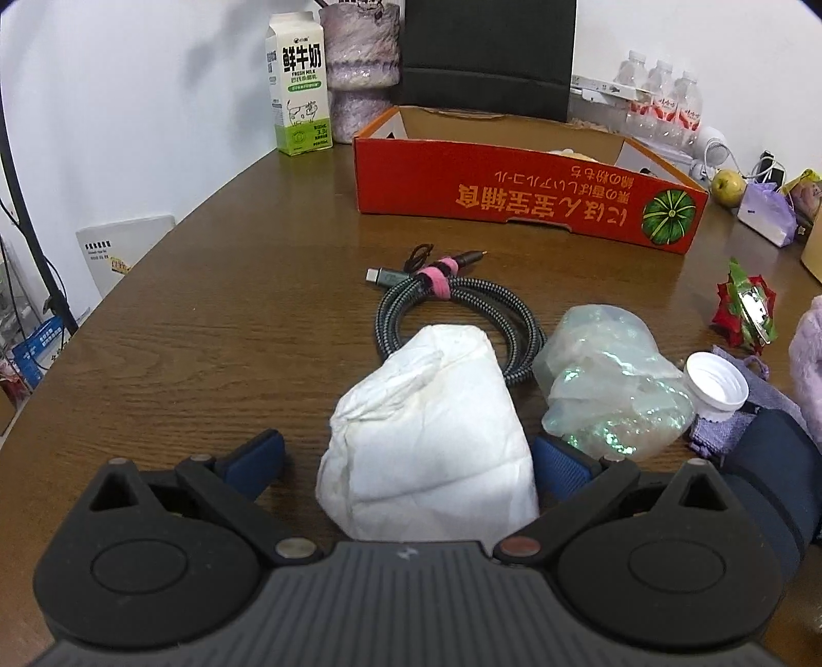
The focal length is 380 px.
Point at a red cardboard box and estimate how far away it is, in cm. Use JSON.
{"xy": [426, 163], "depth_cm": 28.8}
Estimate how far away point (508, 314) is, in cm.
21.7
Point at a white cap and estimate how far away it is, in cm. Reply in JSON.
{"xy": [717, 385], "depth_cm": 14.8}
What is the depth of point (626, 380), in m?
0.116
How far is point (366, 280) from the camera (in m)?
0.252
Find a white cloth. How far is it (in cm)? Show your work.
Pixel: (426, 457)
Edges: (331, 426), (526, 442)
Apparent size = sqrt((526 - 331)**2 + (442 - 426)**2) = 196 px
Actual size ~ 7.6 cm
Distance from the camera = focal length * actual size / apparent size = 380 * 7.6 / 196 = 14.7 cm
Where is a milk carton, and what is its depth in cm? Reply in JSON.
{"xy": [295, 50], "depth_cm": 40.8}
